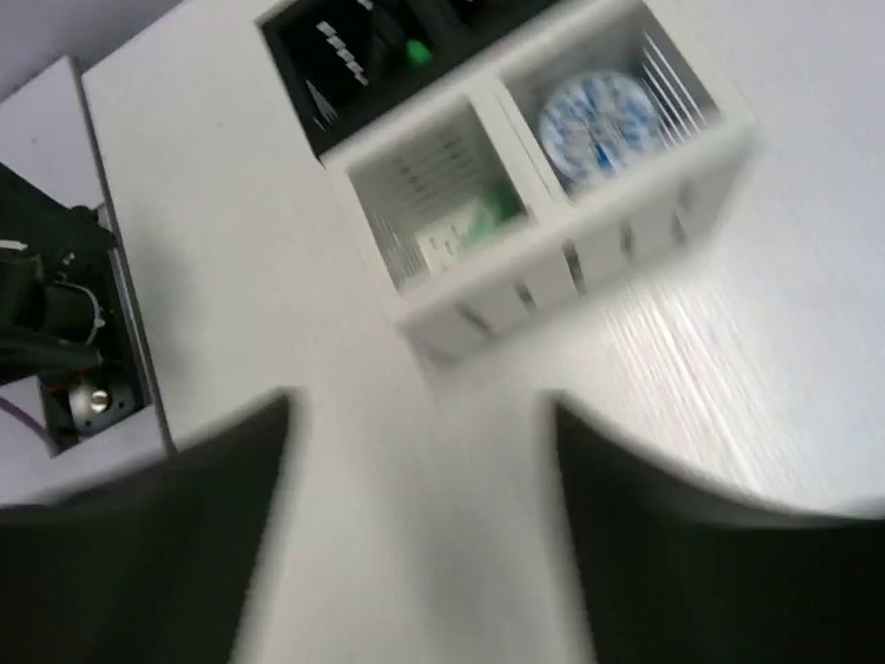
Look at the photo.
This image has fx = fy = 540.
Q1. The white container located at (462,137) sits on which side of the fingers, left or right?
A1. right

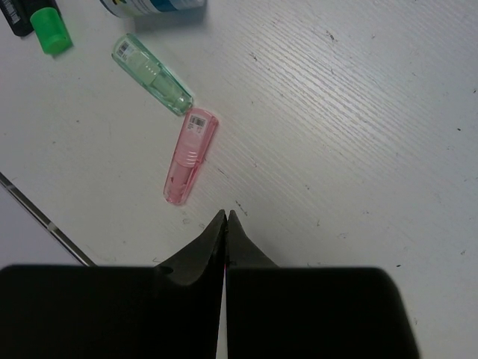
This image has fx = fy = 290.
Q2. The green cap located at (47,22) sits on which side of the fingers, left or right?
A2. left

